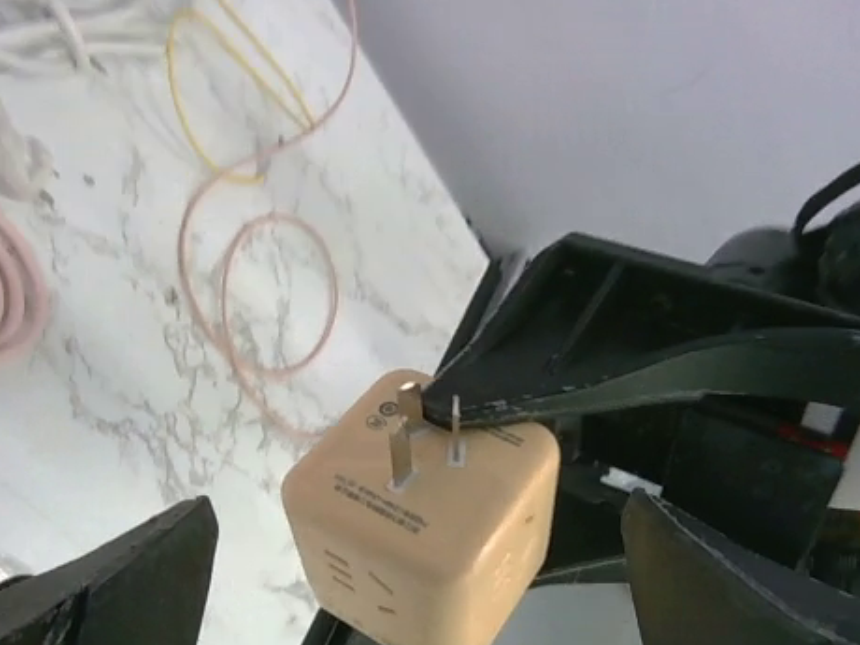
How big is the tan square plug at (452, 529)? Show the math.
Physical size ≈ 6.9 cm
Opposite edges: (317, 445), (531, 579)
Apparent size = √((531 − 317)² + (579 − 445)²) = 252 px
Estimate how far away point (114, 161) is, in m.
0.461
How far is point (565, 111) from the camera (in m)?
0.737
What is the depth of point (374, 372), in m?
0.628
